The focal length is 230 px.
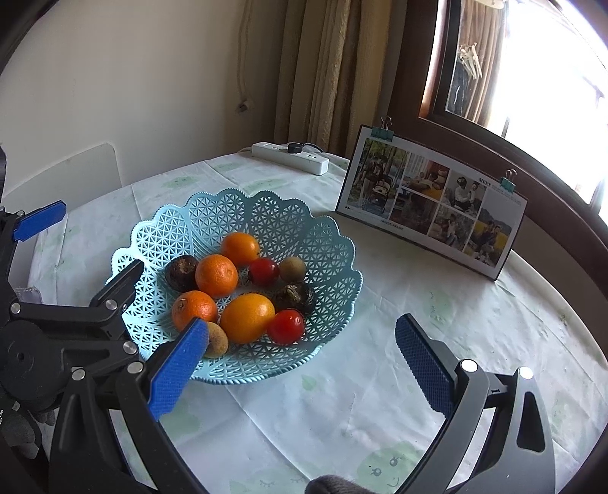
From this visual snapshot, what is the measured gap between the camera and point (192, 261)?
21.1 cm

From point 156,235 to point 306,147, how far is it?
41.3 centimetres

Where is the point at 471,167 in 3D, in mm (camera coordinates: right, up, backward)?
(246, 122, -256)

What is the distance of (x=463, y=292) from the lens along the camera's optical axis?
0.256 m

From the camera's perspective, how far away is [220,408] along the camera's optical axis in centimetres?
13.5

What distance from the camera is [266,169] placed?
459 mm

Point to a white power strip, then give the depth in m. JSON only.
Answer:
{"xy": [290, 157], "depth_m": 0.480}

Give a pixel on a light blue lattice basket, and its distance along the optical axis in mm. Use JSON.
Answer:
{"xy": [288, 224], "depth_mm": 262}

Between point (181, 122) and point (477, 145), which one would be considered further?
point (181, 122)

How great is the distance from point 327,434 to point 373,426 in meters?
0.037

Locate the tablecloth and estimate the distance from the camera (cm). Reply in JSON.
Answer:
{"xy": [342, 410], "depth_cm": 14.5}

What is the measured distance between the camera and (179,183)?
0.383m

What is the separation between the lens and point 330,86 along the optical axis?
592 mm

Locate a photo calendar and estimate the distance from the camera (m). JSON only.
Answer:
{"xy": [433, 205], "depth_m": 0.297}

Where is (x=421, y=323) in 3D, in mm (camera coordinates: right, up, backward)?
(126, -76, -216)

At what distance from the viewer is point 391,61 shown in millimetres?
543

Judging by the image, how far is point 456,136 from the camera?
53.7cm

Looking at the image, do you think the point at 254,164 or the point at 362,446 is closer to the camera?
the point at 362,446

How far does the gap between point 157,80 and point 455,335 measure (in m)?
0.889

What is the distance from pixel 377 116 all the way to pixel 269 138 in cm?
43.2

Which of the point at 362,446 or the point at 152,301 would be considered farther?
the point at 152,301
